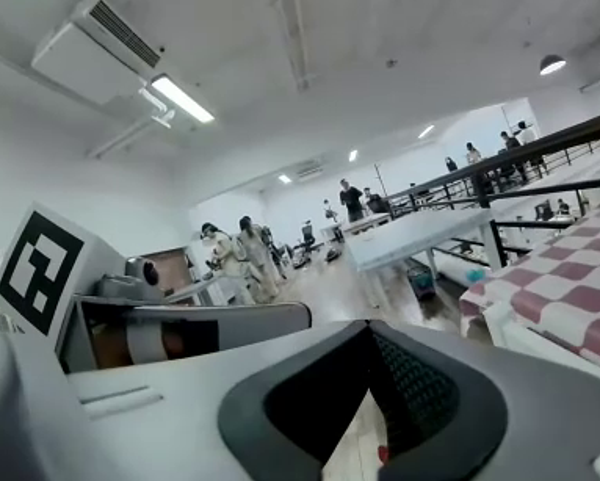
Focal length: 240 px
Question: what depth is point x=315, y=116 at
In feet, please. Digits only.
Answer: 11.8

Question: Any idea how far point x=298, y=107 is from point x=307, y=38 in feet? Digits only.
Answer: 3.9

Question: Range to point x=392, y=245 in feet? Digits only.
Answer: 3.9

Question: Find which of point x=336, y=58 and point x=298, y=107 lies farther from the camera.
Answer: point x=298, y=107

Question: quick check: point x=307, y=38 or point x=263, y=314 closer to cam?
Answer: point x=263, y=314

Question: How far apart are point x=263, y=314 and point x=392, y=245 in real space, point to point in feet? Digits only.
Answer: 3.9

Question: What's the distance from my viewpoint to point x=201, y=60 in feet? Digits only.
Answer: 8.1

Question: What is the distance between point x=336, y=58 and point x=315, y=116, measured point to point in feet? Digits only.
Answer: 3.3

